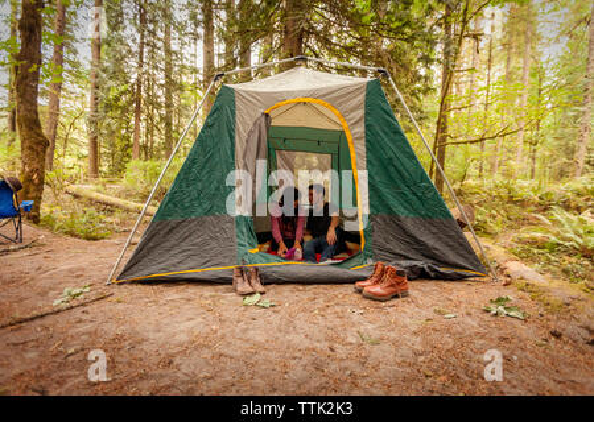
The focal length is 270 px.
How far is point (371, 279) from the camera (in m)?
2.607
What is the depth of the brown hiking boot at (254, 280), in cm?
267.8
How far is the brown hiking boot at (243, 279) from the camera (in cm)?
257.0
